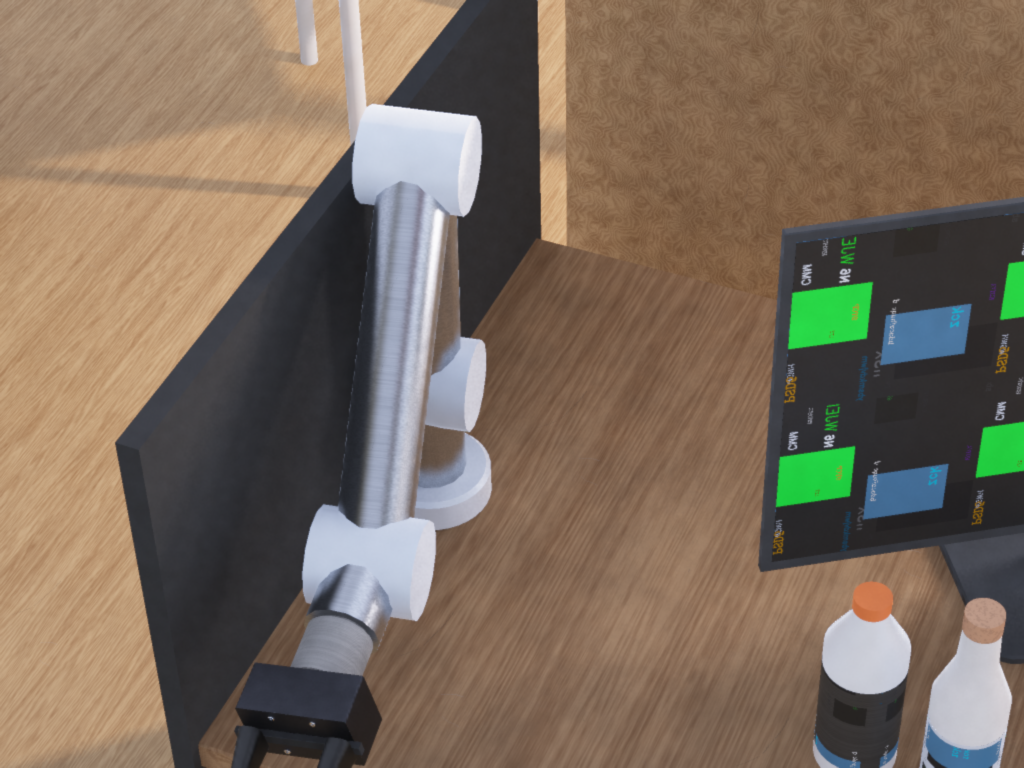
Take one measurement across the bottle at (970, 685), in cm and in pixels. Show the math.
Real span ≈ 5.4 cm
Edges: (936, 680), (1009, 691)
Apparent span = √((1009 - 936)² + (691 - 680)²) = 74 px
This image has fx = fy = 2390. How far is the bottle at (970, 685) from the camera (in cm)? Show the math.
Distance = focal length · real span / apparent span = 2390 · 5.4 / 74 = 174.4 cm
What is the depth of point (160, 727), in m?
2.913
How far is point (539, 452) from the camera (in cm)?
221.0
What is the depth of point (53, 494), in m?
3.213
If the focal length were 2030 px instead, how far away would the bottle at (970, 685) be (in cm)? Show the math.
Distance = focal length · real span / apparent span = 2030 · 5.4 / 74 = 148.1 cm
